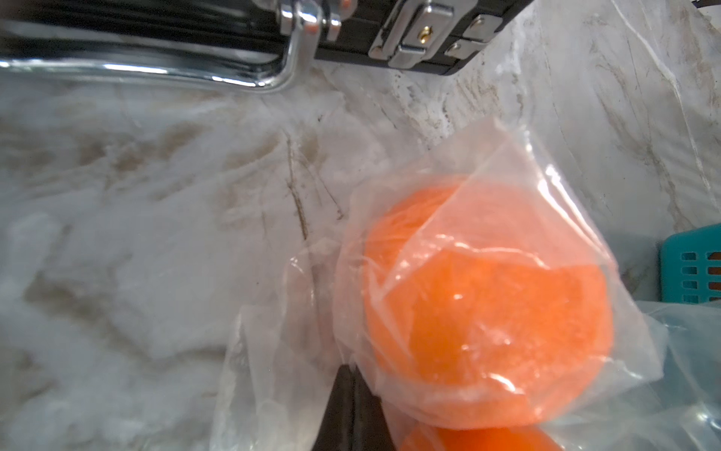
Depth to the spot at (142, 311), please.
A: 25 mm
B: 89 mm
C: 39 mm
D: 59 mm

B

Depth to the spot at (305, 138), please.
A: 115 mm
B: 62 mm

A

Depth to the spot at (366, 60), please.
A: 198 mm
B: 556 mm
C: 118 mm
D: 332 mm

C

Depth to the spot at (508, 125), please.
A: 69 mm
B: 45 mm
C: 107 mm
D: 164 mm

D

